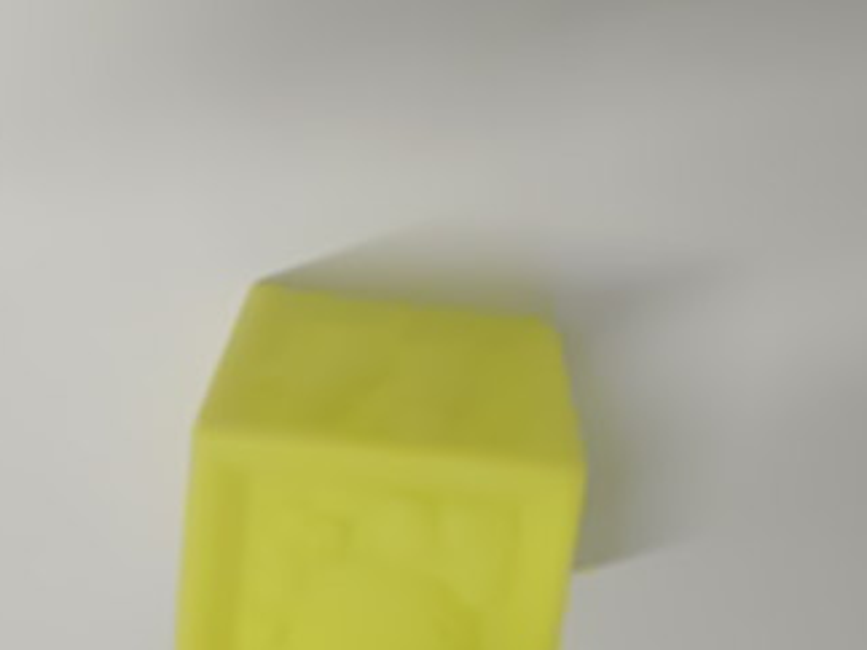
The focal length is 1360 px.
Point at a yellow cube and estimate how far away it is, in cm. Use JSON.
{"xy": [387, 449], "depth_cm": 18.9}
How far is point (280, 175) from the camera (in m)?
0.23
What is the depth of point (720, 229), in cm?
23.2
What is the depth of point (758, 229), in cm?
23.2
